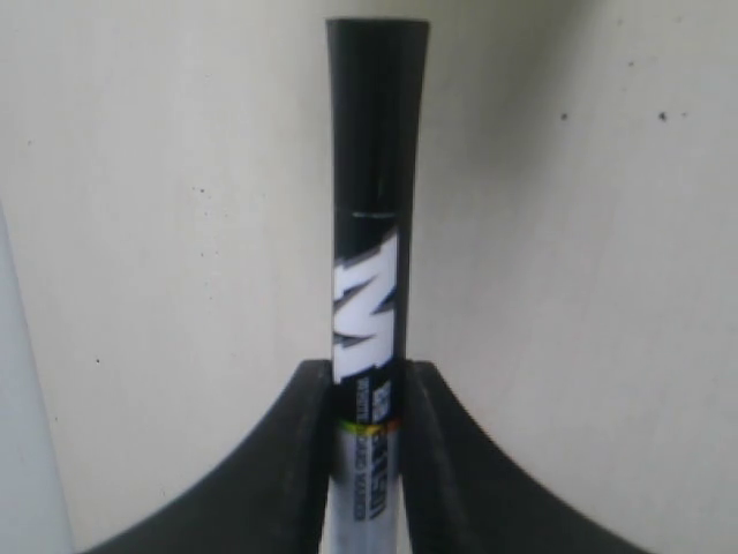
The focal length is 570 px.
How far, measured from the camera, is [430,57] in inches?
5.04

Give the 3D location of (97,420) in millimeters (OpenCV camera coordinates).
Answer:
(-140, 88, 297)

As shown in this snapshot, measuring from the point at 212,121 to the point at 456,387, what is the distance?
10.9 cm

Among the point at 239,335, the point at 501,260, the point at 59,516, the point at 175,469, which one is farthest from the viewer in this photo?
the point at 59,516

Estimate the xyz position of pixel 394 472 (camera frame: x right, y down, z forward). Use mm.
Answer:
(5, 42, 109)

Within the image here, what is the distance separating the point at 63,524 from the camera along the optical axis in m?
0.361

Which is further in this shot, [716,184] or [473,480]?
[716,184]

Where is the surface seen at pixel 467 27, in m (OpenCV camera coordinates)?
(0.021, -0.047, 0.121)

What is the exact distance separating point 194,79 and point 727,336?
0.157 m

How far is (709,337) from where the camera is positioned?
109mm

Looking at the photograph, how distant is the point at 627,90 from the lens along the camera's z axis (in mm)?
106

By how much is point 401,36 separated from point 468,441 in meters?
0.060

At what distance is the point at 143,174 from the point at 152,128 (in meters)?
0.020

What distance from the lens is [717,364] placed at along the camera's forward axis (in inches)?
4.32

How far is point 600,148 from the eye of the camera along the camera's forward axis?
11.2 centimetres

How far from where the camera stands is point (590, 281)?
0.394ft

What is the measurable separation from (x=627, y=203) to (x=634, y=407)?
4.4cm

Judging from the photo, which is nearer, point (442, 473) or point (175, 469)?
point (442, 473)

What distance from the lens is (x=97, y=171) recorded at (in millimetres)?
229

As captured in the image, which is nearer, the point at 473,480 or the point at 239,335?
the point at 473,480

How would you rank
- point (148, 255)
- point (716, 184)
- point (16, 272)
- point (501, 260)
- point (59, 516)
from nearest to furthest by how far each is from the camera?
point (716, 184), point (501, 260), point (148, 255), point (16, 272), point (59, 516)

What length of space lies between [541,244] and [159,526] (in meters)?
0.092

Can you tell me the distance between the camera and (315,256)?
0.168 metres
